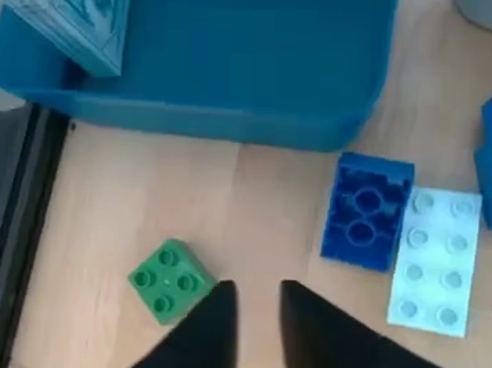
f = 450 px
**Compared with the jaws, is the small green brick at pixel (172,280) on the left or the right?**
Left, I think.

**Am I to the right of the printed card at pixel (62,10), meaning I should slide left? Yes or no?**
yes

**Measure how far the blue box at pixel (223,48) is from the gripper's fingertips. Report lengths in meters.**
About 0.186 meters straight-line.

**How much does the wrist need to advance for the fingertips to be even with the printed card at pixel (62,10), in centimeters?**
Around 13.8 centimeters forward.

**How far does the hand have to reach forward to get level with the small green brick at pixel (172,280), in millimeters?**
I'd say 101 millimeters.

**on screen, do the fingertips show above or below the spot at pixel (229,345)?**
The fingertips appear above the spot at pixel (229,345) in the photo.

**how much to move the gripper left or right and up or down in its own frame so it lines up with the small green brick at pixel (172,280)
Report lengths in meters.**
It's 0.030 meters left and 0.050 meters down in the gripper's frame.

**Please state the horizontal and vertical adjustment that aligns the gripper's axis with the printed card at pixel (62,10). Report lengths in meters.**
Aligning the claw with the printed card at pixel (62,10) in the end effector's frame takes 0.083 meters left and 0.077 meters up.

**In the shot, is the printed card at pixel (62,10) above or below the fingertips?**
In the shot, the printed card at pixel (62,10) is above the fingertips.

